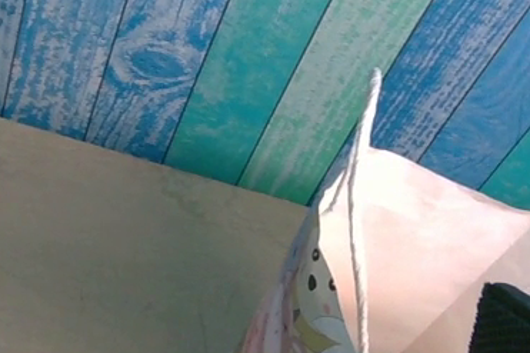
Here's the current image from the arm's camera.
* **the bag at (405, 245) lateral offset from jaws:** right by 4.4 in
* **fingertip approach distance the bag at (405, 245):** 7.7 in
